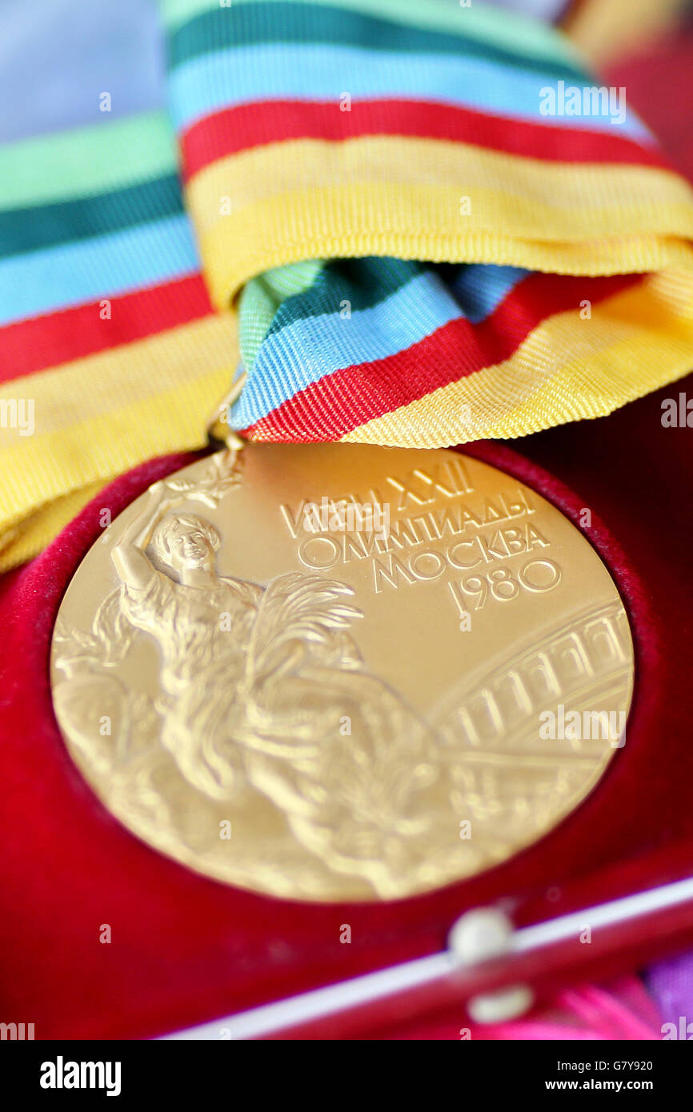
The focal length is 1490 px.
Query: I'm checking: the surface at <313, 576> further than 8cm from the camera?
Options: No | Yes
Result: Yes
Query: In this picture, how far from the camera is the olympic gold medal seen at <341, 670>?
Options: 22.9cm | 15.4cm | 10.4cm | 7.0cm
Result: 15.4cm
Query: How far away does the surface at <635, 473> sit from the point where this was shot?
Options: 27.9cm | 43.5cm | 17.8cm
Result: 17.8cm
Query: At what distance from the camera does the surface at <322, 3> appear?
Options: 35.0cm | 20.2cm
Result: 20.2cm
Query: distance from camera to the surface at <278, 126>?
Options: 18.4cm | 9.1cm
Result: 18.4cm
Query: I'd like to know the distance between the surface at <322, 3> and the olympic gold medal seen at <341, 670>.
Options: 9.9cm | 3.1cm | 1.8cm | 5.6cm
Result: 9.9cm
